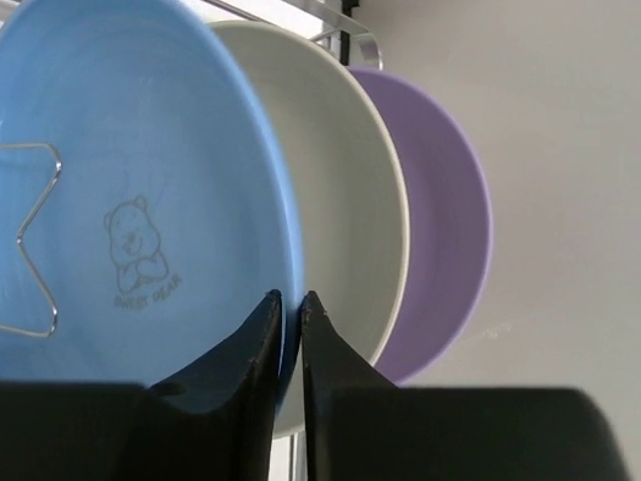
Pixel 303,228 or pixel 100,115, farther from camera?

pixel 303,228

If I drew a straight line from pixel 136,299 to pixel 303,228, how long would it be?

It comes to 8.3 centimeters.

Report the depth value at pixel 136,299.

19.1 centimeters or so.

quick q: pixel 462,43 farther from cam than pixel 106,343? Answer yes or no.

Yes.

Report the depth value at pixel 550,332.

About 41.2 centimeters.

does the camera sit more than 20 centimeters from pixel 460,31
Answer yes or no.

Yes.

